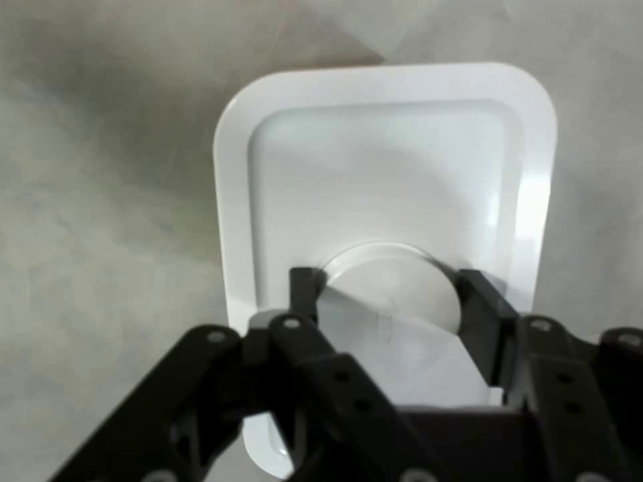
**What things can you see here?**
I can see a black gripper, a round whitish object, a white rounded rectangular tray-like item and a grey surface.

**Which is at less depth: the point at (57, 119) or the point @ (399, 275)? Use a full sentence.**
In the comparison between the point at (57, 119) and the point @ (399, 275), the closer to the camera is the point @ (399, 275).

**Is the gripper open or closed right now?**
Partly open, around a round object

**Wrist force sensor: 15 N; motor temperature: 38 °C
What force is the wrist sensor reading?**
The wrist force sensor reads 15 N.

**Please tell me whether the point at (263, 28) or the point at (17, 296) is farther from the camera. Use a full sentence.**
Comparing the point at (263, 28) with the point at (17, 296), the object at greater depth is the point at (17, 296).

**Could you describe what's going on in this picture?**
A black gripper reaches in from the bottom of the view, with its fingers on either side of a round, whitish object. Beneath it is a white rectangular item with rounded corners and a raised rim, resting on a mottled grey surface.

